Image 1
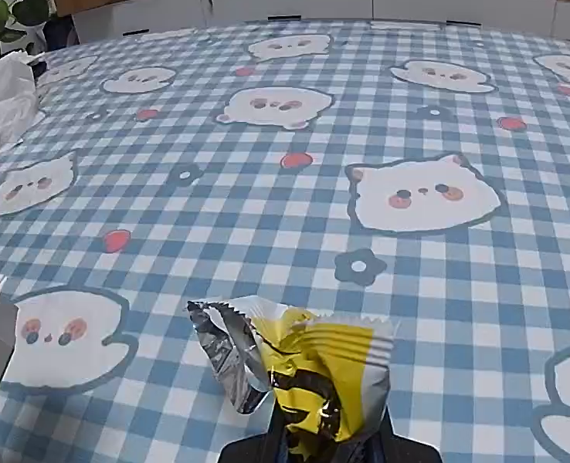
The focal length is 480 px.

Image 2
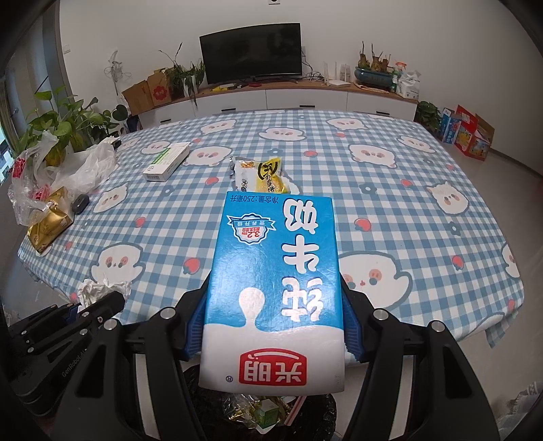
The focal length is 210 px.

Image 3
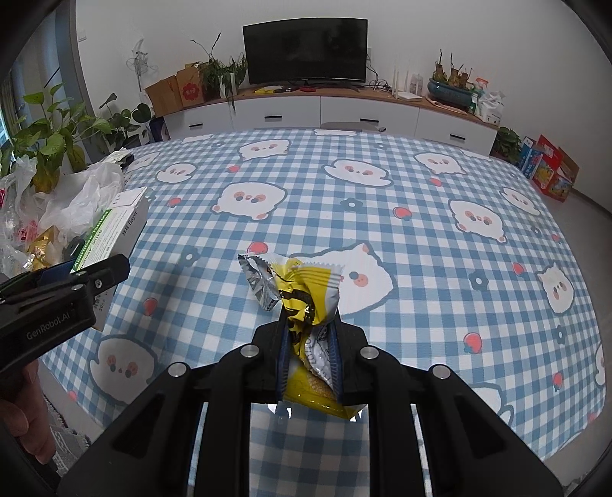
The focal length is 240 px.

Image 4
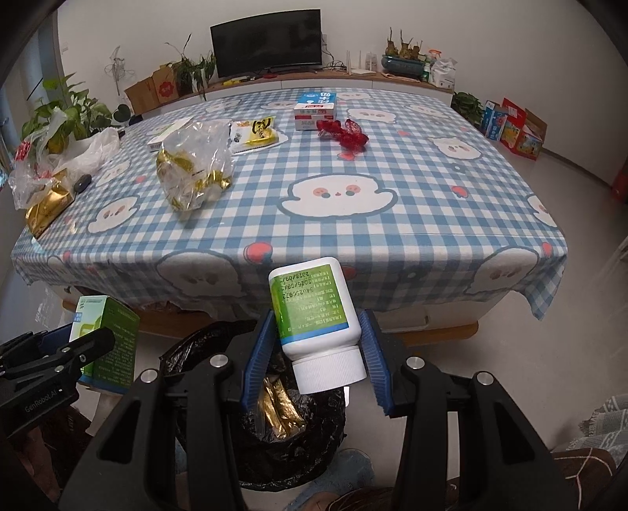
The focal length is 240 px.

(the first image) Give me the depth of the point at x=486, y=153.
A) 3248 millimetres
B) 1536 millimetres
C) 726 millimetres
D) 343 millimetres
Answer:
D) 343 millimetres
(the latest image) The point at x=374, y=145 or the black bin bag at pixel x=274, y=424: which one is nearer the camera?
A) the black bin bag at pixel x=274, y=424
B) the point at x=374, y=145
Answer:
B) the point at x=374, y=145
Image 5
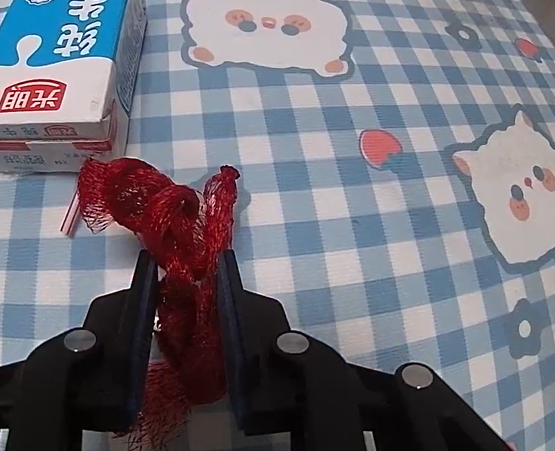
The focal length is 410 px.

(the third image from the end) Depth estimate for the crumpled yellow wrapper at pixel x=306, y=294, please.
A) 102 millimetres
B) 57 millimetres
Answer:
A) 102 millimetres
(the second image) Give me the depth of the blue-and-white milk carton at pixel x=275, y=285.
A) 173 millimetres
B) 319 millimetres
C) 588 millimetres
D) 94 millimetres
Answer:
D) 94 millimetres
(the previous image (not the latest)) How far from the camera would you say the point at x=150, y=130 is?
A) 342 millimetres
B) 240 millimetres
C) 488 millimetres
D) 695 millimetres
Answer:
C) 488 millimetres
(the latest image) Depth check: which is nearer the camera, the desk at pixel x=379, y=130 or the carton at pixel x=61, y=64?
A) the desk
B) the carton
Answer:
B) the carton
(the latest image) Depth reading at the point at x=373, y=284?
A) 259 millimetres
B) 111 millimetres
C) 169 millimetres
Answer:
C) 169 millimetres
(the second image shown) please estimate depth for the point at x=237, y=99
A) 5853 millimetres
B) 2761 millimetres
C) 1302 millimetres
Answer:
C) 1302 millimetres
